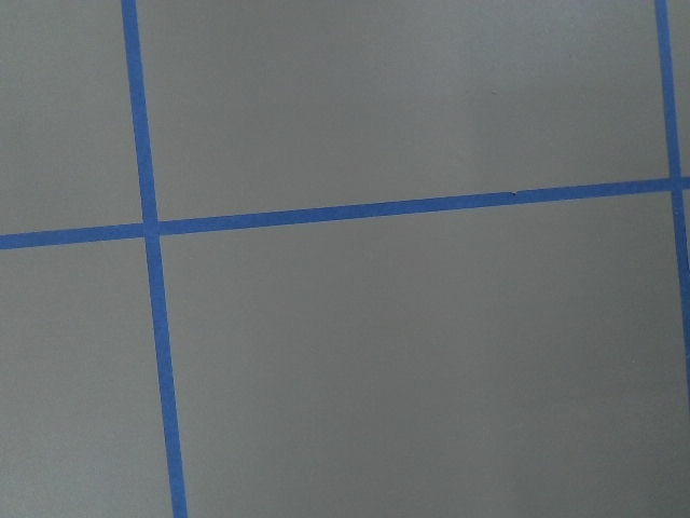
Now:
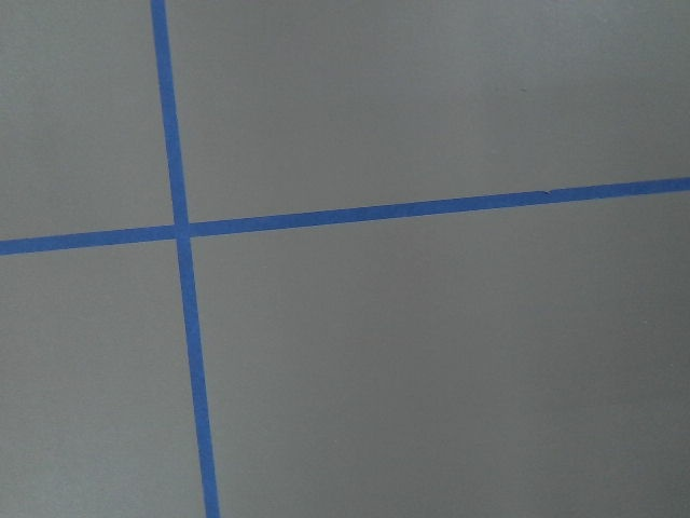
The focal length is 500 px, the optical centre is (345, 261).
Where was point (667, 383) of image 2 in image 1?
[630, 381]
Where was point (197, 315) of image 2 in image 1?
[166, 314]
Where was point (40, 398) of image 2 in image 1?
[4, 398]
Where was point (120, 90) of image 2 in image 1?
[88, 86]
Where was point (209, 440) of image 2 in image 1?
[177, 440]
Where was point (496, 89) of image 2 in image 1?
[465, 91]
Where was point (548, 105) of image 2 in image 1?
[515, 108]
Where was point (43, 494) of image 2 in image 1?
[7, 496]
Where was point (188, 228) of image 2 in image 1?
[157, 226]
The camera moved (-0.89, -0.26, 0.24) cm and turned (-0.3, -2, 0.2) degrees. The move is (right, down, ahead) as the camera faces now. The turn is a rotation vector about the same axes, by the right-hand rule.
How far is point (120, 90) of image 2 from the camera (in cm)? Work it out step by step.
In image 1: (88, 86)
Lens distortion: small
With the camera's turn undone = (88, 86) rotated by (0.3, 2, -0.2) degrees = (109, 87)
Shift in x = 109 - 120 = -11 px
Pixels from centre = 109 - 345 = -236 px
Depth = (focal length * move right - pixels from centre * move ahead) / shift = (500 * (-0.89) - (-236) * 0.24) / (-11) = (-445 - (-56.64)) / (-11) = -388.36 / (-11) = 35.3 cm
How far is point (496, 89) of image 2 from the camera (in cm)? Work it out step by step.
In image 1: (465, 91)
Lens distortion: small
With the camera's turn undone = (465, 91) rotated by (0.3, 2, -0.2) degrees = (483, 86)
Shift in x = 483 - 496 = -13 px
Pixels from centre = 483 - 345 = 138 px
Depth = (focal length * move right - pixels from centre * move ahead) / shift = (500 * (-0.89) - 138 * 0.24) / (-13) = (-445 - 33.12) / (-13) = -478.12 / (-13) = 36.8 cm
